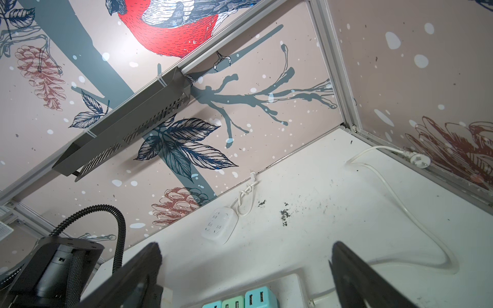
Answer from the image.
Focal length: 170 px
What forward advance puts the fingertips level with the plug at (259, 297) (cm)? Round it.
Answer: 8 cm
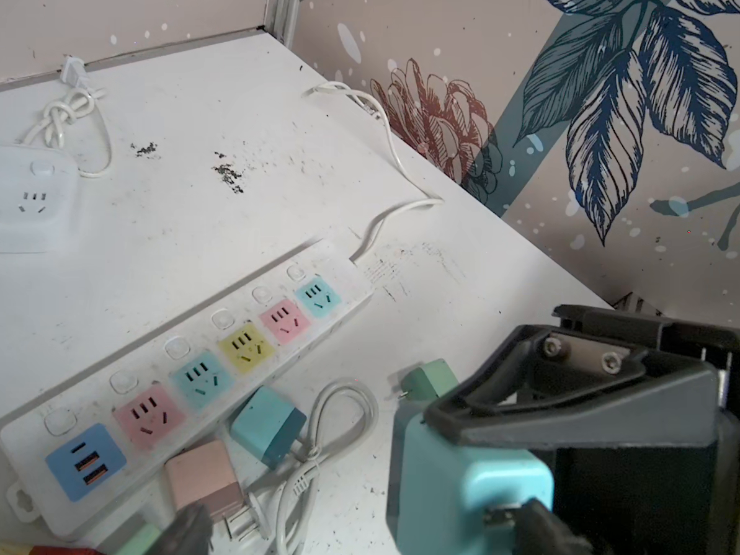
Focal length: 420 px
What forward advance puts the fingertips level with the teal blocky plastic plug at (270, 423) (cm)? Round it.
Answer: 18 cm
